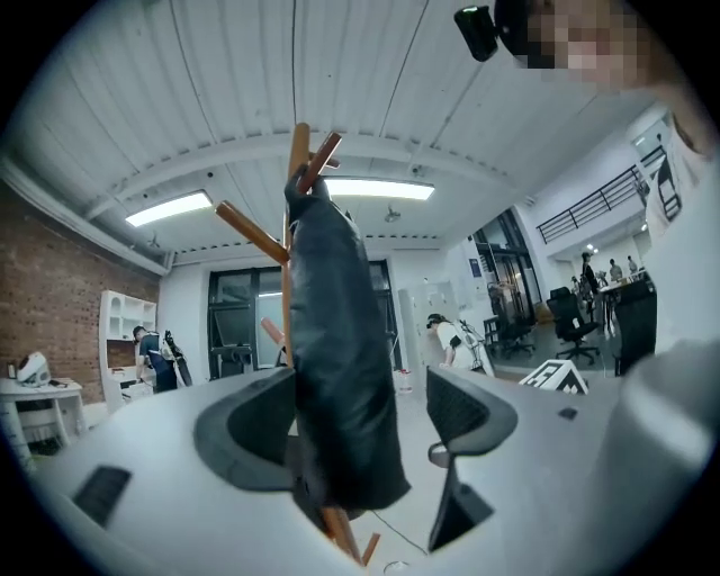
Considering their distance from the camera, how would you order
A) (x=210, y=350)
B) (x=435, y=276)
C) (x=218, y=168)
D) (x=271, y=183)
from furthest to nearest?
1. (x=435, y=276)
2. (x=210, y=350)
3. (x=271, y=183)
4. (x=218, y=168)

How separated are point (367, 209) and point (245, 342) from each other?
274.5 centimetres

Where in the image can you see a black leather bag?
(339, 372)

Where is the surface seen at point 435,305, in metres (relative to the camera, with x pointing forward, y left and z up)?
(2.568, -1.228, -0.292)

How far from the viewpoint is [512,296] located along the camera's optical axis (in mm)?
3763

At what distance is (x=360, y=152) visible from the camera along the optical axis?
1.121 meters

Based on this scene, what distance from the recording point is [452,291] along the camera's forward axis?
8.836ft

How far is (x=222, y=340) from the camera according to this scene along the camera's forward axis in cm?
229.6

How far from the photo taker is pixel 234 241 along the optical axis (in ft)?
7.247

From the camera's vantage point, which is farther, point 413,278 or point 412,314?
point 413,278

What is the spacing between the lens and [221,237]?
6.686ft

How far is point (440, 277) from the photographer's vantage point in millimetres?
3085

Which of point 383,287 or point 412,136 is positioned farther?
point 383,287

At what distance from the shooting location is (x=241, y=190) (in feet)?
4.646

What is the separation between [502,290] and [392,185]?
417.0 centimetres

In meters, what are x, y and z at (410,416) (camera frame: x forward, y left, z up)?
(1.732, -0.623, -1.585)

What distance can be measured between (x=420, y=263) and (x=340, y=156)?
2299 millimetres

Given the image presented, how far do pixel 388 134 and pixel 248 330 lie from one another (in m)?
3.115
